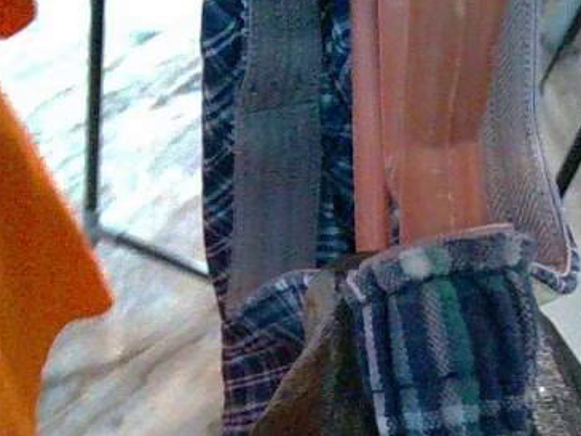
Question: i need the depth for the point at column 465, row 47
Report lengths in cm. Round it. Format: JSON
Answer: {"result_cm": 7}

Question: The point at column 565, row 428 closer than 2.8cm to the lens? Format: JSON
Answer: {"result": false}

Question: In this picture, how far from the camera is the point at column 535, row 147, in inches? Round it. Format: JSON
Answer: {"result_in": 5}

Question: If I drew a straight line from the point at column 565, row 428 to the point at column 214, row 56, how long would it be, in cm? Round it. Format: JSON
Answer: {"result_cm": 14}

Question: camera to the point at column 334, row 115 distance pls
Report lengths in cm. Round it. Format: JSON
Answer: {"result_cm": 15}

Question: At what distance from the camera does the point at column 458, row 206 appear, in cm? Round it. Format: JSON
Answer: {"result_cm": 7}

